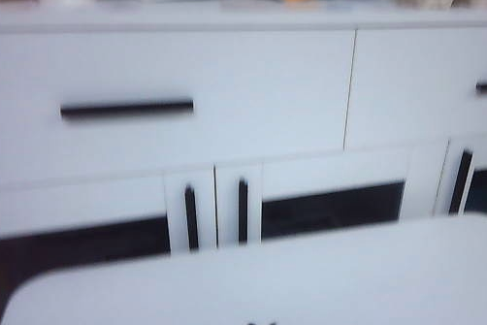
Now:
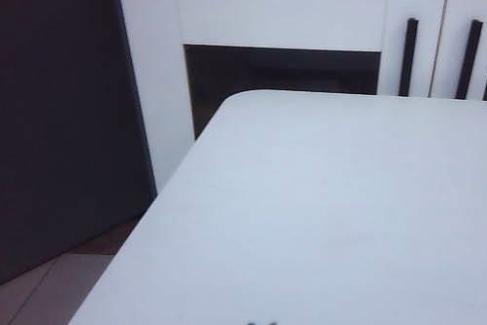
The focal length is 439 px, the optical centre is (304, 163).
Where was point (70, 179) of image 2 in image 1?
out of view
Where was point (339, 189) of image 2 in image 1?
out of view
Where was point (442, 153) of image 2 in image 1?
out of view
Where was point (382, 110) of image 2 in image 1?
[174, 279]
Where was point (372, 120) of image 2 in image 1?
[164, 298]
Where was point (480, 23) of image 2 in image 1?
[246, 182]
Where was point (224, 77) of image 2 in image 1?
[7, 263]
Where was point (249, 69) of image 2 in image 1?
[34, 251]
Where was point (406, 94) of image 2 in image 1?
[197, 243]
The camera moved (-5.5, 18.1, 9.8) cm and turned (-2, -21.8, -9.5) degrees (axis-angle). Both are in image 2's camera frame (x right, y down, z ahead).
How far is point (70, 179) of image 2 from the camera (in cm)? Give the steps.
Match in image 1: out of view, so can't triangulate
Estimated depth ≈ 127.3 cm
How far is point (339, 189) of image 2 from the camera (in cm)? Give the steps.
Match in image 1: out of view, so can't triangulate
Estimated depth ≈ 36.0 cm
